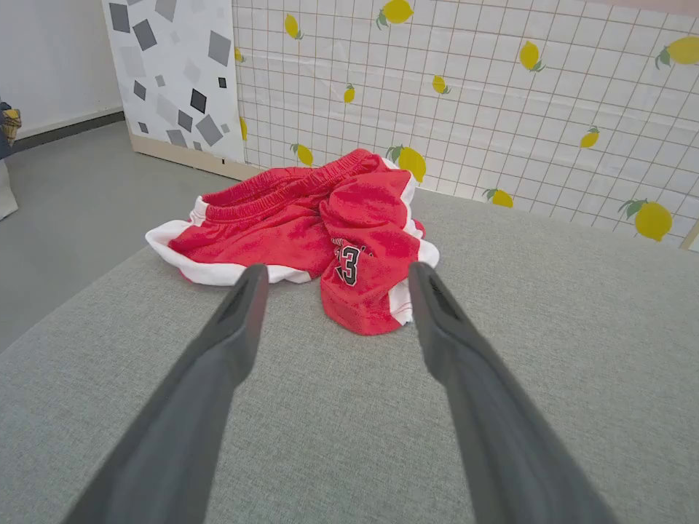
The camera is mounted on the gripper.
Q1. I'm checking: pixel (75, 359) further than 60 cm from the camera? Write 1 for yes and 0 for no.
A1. 0

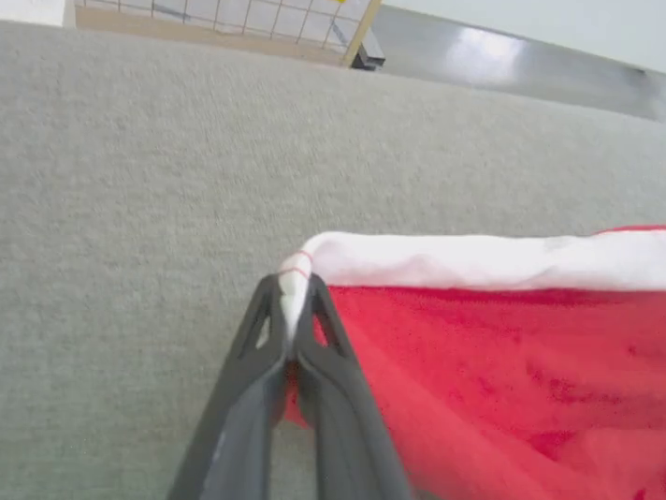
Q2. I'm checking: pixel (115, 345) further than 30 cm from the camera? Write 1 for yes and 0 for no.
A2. 0

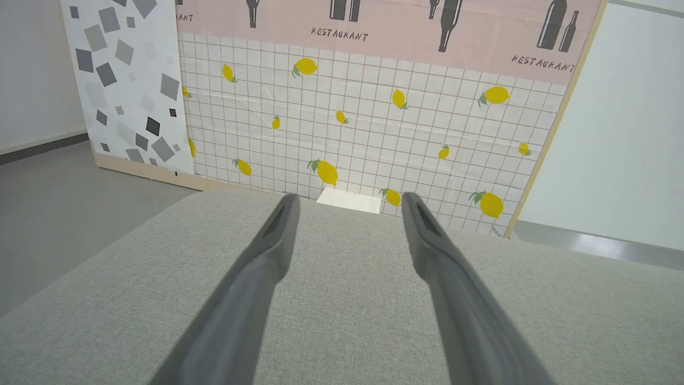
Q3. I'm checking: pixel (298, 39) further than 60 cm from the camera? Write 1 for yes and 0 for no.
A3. 1

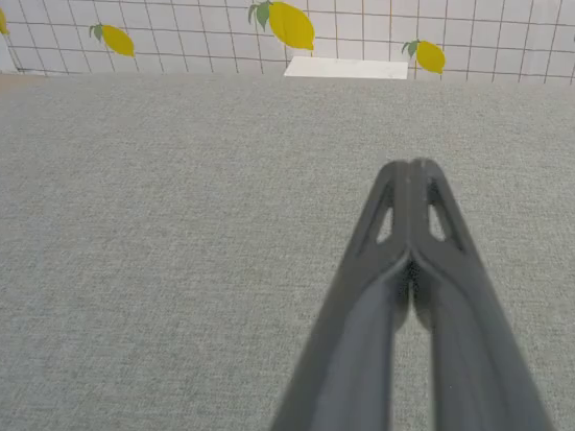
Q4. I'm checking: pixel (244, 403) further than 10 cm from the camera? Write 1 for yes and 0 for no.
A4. 1

